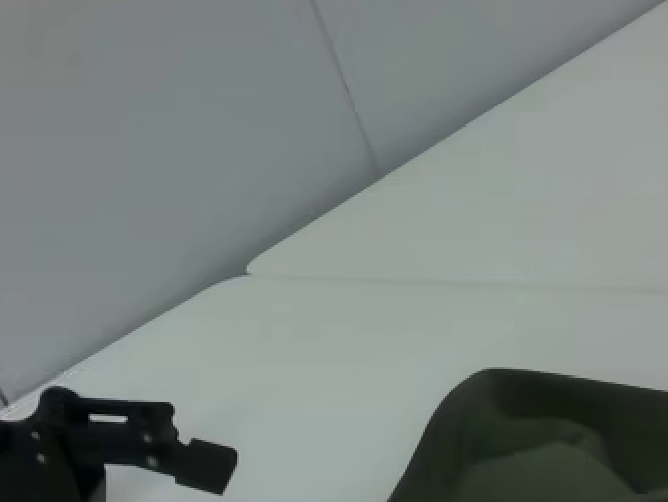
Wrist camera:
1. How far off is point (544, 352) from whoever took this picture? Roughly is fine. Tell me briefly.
About 24 inches.
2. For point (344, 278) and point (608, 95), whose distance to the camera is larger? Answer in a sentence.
Point (608, 95) is the farther one.
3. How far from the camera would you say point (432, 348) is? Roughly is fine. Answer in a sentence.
That's 26 inches.
